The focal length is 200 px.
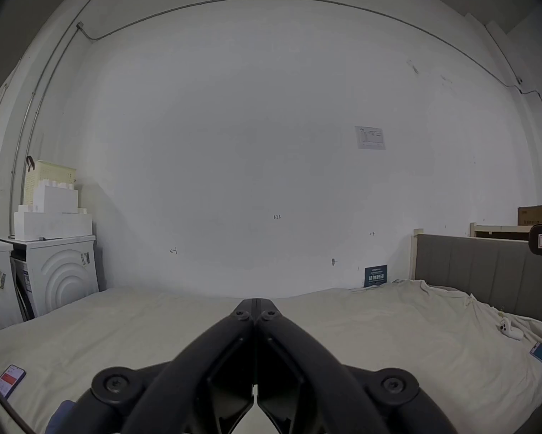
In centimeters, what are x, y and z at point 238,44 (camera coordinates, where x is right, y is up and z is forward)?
(-22.0, 133.6, 117.3)

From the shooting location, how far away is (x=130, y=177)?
1137 mm

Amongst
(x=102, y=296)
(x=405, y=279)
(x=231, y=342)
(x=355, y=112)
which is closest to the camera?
(x=231, y=342)

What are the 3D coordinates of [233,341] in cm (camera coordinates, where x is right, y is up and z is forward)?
(-1.4, -5.1, 7.1)

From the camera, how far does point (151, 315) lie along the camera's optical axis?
0.745 m

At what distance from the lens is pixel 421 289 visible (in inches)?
34.39

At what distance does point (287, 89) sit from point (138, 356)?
5.198 ft

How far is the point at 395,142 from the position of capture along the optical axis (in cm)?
121.3

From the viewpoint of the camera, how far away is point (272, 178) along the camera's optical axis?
1.172 meters

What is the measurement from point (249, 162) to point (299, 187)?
328 millimetres

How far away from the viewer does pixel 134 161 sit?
3.738ft

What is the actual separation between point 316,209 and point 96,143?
67.78 inches

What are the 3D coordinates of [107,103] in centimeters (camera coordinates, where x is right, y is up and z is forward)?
(-134.3, 94.8, 112.4)

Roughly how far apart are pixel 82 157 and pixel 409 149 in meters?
2.561

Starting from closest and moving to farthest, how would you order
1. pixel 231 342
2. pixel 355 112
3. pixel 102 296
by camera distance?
1. pixel 231 342
2. pixel 102 296
3. pixel 355 112

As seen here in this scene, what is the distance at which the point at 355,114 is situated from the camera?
1.202 meters

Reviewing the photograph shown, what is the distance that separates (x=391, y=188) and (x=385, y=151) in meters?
0.262

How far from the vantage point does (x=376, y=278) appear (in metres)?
1.186

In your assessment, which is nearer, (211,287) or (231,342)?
(231,342)

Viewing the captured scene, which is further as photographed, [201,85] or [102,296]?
[201,85]

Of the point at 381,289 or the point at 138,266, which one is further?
the point at 138,266

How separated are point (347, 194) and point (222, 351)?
124.5 centimetres

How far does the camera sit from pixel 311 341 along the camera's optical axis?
0.229 feet
